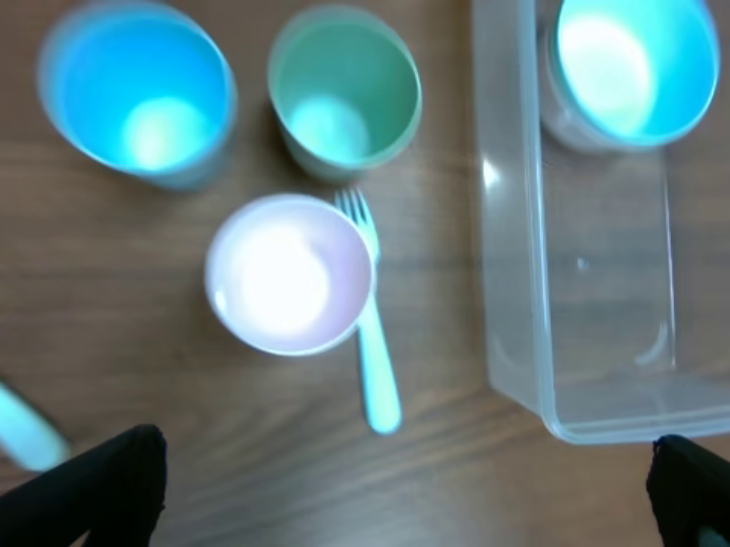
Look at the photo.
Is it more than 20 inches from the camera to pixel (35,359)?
no
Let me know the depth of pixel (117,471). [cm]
8.3 centimeters
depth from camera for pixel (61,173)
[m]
0.302 meters
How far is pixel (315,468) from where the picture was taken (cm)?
31.7 centimeters
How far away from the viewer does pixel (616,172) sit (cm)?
36.7 centimeters
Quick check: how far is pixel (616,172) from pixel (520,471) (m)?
0.237 meters
